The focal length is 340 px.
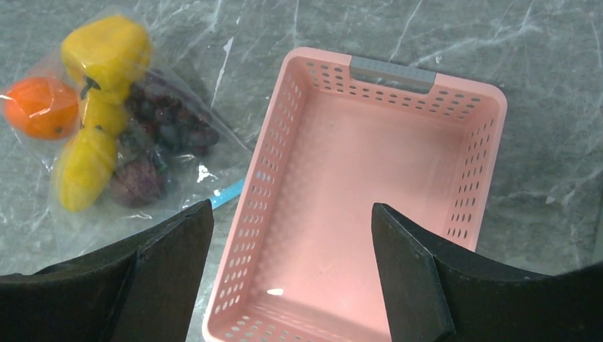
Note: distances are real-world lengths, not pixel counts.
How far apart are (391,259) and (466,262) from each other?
0.04 m

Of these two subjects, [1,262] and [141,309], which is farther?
[1,262]

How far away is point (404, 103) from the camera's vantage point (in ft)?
1.18

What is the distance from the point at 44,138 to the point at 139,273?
1.365 feet

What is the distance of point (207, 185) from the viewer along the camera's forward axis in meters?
0.41

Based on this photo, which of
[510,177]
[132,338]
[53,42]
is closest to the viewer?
[132,338]

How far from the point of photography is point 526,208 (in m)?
0.35

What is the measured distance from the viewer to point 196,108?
0.39 m

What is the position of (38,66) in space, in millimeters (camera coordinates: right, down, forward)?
(-379, -151, 480)

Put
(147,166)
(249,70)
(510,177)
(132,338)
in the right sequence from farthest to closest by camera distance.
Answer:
(249,70) > (147,166) > (510,177) > (132,338)

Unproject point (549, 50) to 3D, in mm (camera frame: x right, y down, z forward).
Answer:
(280, -136, 369)

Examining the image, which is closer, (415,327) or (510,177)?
(415,327)

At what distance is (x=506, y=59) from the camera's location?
37.6 centimetres

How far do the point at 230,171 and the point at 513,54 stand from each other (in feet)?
1.18

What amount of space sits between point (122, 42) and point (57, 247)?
0.28 m

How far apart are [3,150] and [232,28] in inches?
14.51

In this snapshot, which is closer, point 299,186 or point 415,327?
point 415,327

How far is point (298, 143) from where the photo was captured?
1.304 ft

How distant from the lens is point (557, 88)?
362 millimetres

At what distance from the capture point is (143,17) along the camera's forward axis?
46.5cm

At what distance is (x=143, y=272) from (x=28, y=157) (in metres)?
0.51

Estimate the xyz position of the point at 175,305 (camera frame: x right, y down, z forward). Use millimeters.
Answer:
(-41, 43, 108)

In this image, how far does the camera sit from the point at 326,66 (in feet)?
1.09
